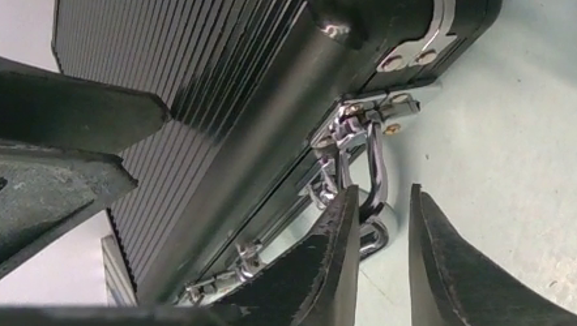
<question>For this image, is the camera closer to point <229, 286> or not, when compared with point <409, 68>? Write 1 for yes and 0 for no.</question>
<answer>0</answer>
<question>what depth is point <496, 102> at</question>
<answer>17.1cm from the camera.</answer>
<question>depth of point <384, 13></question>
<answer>13.2cm, roughly.</answer>
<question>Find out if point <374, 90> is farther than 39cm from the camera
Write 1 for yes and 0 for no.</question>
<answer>0</answer>
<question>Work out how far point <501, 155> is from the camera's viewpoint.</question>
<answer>Depth: 17.4cm.</answer>
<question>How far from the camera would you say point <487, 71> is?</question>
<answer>Estimated at 17.1cm.</answer>
